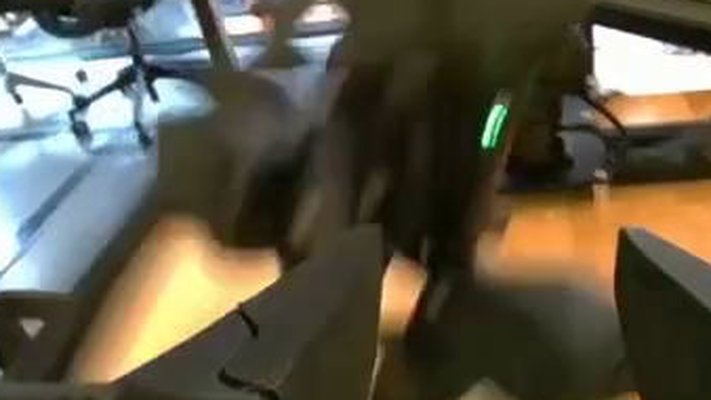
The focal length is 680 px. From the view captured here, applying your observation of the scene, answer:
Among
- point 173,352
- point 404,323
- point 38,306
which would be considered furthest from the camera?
point 38,306

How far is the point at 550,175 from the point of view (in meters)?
0.591

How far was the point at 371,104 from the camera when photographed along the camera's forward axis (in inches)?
7.40

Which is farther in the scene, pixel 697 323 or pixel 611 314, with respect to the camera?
pixel 611 314

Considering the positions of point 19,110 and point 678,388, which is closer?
point 678,388

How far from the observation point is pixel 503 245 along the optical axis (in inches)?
21.39

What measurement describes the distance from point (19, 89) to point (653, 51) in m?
3.342

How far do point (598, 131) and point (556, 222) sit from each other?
0.359 ft

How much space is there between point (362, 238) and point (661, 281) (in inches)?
1.63

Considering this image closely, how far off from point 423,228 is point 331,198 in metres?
0.036

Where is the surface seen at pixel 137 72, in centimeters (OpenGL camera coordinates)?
(-95.1, 56.8, -309.0)

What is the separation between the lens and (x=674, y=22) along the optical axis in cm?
71.6

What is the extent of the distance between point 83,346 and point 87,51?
3237mm

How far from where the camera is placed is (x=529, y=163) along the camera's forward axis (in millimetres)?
600

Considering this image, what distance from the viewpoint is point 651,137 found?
23.40 inches

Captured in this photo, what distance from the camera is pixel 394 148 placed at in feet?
0.637

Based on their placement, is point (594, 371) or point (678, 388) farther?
point (594, 371)

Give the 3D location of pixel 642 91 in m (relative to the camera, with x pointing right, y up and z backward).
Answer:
(0.307, 0.115, -0.689)

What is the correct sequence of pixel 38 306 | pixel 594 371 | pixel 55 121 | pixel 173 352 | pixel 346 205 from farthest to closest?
pixel 55 121 > pixel 38 306 > pixel 346 205 > pixel 594 371 > pixel 173 352

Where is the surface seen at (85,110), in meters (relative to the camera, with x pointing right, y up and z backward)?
(-1.214, 0.414, -3.215)

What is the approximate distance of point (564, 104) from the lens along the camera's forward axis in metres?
0.649

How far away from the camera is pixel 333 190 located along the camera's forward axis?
0.187m

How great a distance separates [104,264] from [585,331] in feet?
1.694
